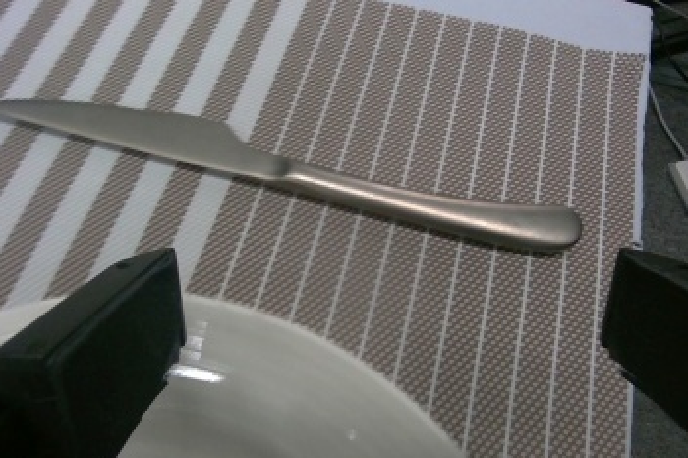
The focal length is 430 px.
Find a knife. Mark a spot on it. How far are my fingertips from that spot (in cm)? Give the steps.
Where the fingertips would meet: pixel (385, 260), depth ~ 11.2 cm
Knife: pixel (329, 181), depth ~ 15.7 cm
Ahead = object depth - fingertip depth = 15.7 - 11.2 = 4.5 cm
Right of the fingertips ~ -1.7 cm
Down from the fingertips ~ -2.6 cm
Straight-line distance = sqrt(ahead**2 + right**2 + down**2) = sqrt(4.5**2 + (-1.7)**2 + (-2.6)**2) = 5.5 cm
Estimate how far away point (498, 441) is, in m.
0.134
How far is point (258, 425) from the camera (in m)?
0.107
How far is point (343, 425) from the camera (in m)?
0.104
